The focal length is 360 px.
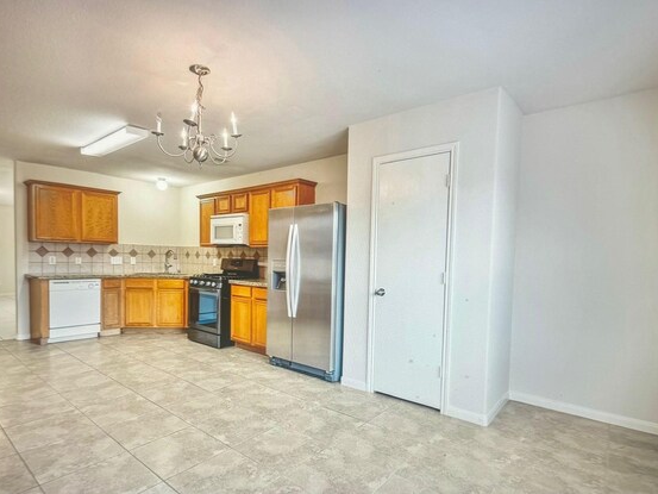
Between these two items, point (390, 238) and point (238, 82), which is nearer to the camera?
point (238, 82)

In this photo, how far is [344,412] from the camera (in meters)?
2.90

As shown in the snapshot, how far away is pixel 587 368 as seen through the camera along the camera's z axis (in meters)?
2.97

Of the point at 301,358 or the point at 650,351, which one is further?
the point at 301,358

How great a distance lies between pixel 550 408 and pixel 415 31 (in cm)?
312

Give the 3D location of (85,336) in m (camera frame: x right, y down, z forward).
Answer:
(-3.57, 1.30, 5.09)

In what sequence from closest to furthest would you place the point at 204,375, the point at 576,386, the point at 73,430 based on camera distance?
the point at 73,430 < the point at 576,386 < the point at 204,375

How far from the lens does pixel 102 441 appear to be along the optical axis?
7.67 feet

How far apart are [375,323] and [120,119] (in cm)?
310

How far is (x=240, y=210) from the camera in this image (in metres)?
5.32

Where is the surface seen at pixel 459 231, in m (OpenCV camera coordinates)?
(1.04, -0.12, 2.88)

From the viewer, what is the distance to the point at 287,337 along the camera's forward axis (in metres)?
4.02

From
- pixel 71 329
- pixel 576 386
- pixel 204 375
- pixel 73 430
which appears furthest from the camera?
pixel 71 329

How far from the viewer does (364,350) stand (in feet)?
11.2

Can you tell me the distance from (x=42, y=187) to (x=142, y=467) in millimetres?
4626

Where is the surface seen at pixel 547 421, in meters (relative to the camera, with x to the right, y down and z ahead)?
(1.71, 1.37, 2.86)

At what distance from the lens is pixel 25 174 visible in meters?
4.95

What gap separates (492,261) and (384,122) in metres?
1.55

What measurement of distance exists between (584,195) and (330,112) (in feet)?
7.34

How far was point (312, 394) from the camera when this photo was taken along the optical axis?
129 inches

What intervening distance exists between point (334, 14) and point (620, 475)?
311 cm

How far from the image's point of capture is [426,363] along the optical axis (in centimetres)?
301

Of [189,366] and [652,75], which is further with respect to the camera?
[189,366]
